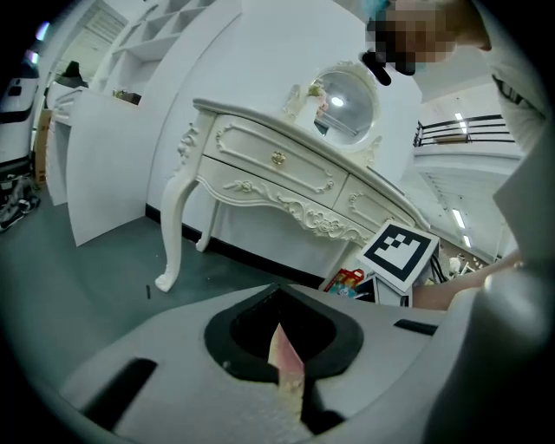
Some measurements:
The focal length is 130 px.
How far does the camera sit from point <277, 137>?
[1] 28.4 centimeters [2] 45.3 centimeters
1

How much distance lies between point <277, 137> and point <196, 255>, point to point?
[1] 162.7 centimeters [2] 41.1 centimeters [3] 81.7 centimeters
3

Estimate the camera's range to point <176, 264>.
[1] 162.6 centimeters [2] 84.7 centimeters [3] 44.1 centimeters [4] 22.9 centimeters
3

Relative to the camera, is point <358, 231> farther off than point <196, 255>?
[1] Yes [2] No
2

